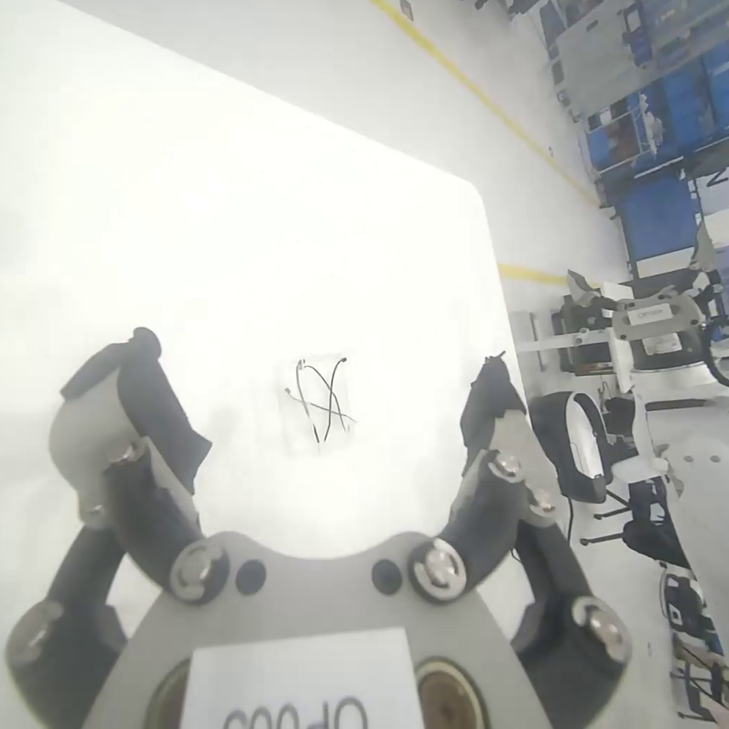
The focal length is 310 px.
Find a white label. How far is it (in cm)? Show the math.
Position in the image: (348, 681)
Endpoints: (189, 678), (414, 678)
Size in the image = 414 - 189 = 225 px
Physical size ~ 3.3 cm
Depth = focal length * physical size / size in the image = 310 * 3.3 / 225 = 4.5 cm
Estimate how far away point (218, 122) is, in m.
0.319
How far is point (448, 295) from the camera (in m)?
0.554
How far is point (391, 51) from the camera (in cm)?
182.9
